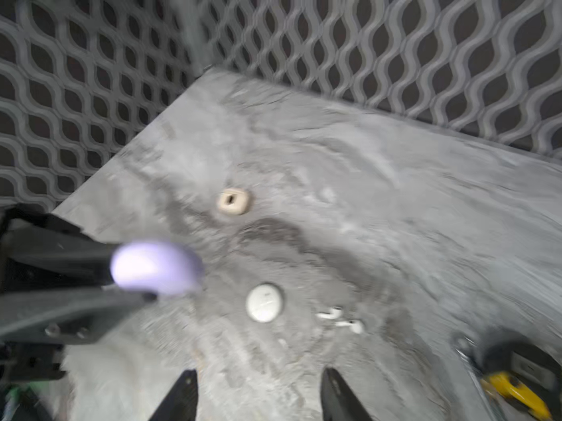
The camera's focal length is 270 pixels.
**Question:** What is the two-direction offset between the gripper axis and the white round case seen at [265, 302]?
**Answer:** 1.2 centimeters to the right / 16.1 centimeters down

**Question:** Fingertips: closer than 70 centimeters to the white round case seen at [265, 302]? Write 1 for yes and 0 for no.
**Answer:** 1

